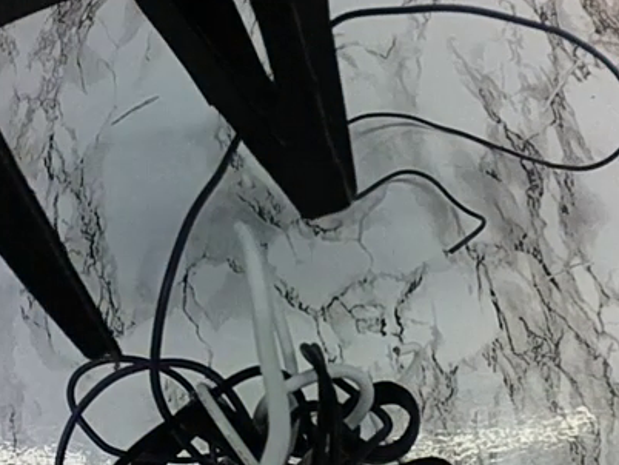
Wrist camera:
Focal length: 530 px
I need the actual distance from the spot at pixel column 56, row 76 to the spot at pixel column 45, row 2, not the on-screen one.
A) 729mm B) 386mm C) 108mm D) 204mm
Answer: D) 204mm
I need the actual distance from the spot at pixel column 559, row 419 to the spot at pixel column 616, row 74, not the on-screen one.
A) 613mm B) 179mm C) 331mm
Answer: B) 179mm
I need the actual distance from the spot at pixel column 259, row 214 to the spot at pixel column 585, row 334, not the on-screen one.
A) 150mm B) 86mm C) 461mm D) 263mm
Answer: A) 150mm
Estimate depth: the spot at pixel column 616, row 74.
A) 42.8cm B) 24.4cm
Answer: B) 24.4cm
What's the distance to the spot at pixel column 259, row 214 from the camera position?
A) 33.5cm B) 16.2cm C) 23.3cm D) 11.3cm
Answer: C) 23.3cm
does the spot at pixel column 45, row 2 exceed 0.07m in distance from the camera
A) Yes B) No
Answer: A) Yes
